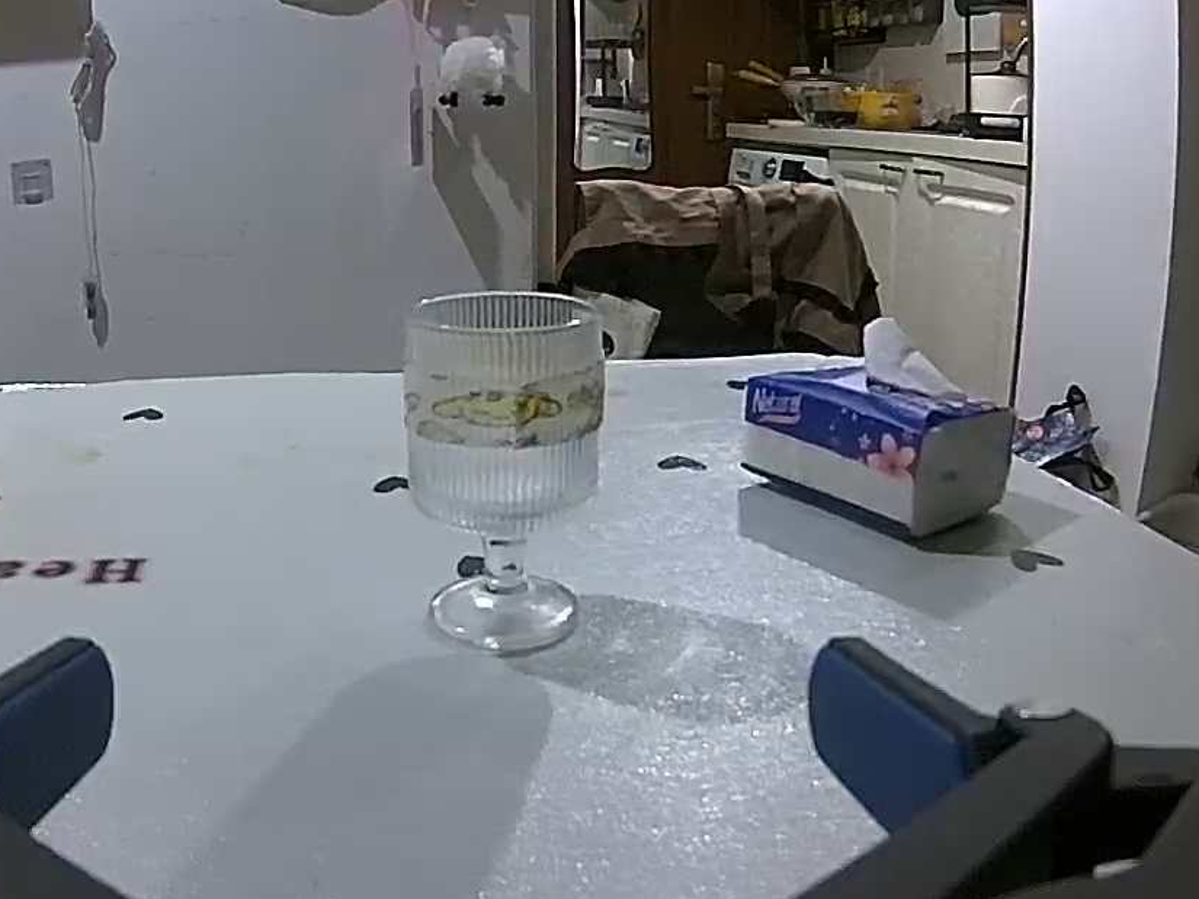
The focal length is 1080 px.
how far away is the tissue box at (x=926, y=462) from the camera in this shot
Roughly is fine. About 470 millimetres
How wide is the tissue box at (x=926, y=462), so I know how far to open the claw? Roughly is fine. About 61 millimetres
